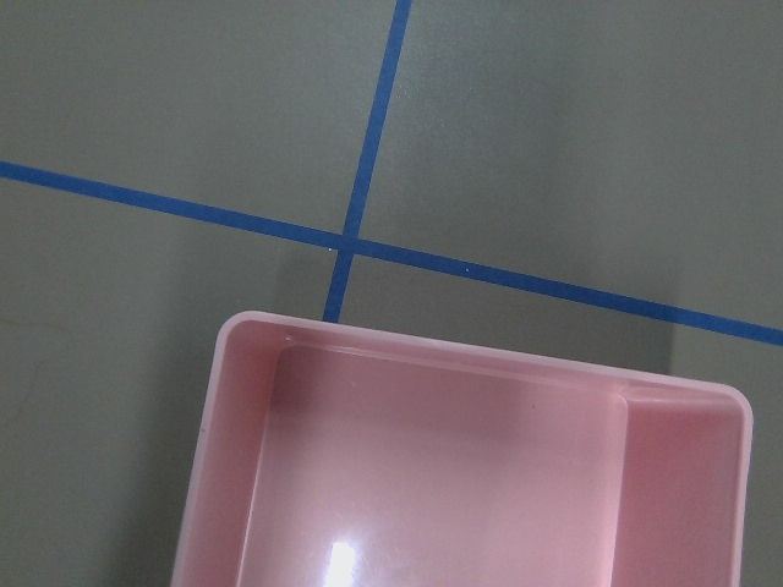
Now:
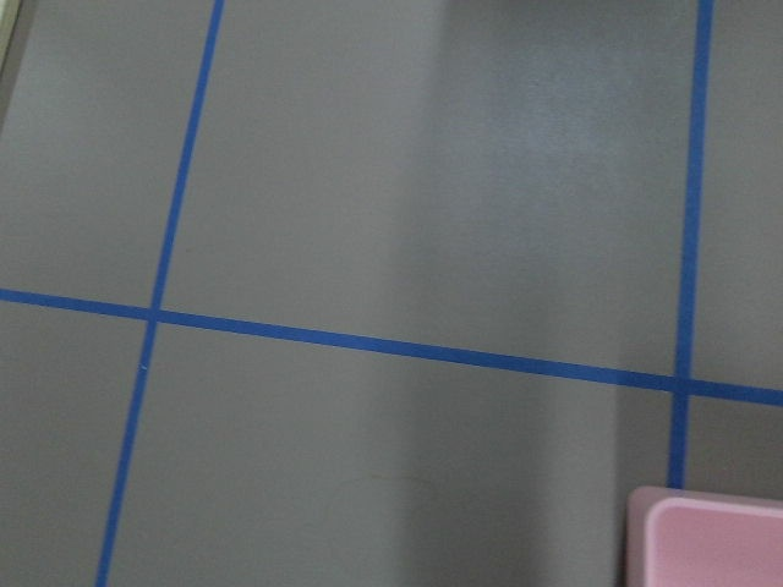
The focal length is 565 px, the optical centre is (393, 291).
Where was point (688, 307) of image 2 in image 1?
[364, 166]
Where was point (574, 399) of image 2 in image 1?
[238, 249]
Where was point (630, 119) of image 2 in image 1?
out of view
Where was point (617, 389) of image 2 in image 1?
[282, 242]
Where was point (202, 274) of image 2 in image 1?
out of view
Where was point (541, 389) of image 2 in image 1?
[205, 237]
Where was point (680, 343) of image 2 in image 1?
[351, 200]
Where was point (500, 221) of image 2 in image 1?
[188, 54]
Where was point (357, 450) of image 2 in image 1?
out of view
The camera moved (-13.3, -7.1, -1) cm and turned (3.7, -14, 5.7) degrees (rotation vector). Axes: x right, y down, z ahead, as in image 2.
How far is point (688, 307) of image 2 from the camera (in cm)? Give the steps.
In image 1: (364, 166)
Lens distortion: small
With the camera's turn undone = (364, 166) rotated by (-3.7, 14, -5.7) degrees = (492, 199)
Disparity in x = 492 - 688 = -196 px
Pixels from centre = 492 - 393 = 99 px
Depth = (focal length × move right - pixels from centre × move ahead) / disparity = (565 × (-13.3) - 99 × (-1)) / (-196) = (-7514.5 - (-99)) / (-196) = -7415.5 / (-196) = 37.8 cm
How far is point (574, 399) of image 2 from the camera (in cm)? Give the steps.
In image 1: (238, 249)
Lens distortion: small
With the camera's turn undone = (238, 249) rotated by (-3.7, 14, -5.7) degrees = (378, 295)
Disparity in x = 378 - 574 = -196 px
Pixels from centre = 378 - 393 = -15 px
Depth = (focal length × move right - pixels from centre × move ahead) / disparity = (565 × (-13.3) - (-15) × (-1)) / (-196) = (-7514.5 - 15) / (-196) = -7529.5 / (-196) = 38.4 cm
